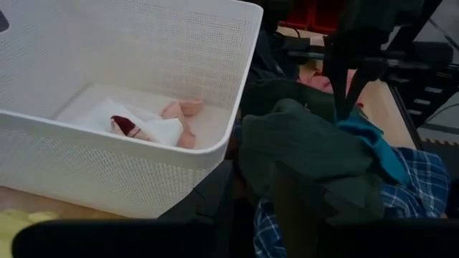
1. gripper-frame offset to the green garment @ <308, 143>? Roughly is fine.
In the gripper's own frame, the offset from the fingertips to the green garment @ <308, 143> is 6 centimeters to the right, 3 centimeters down and 11 centimeters forward.
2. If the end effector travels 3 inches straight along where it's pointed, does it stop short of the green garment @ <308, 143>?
Yep.
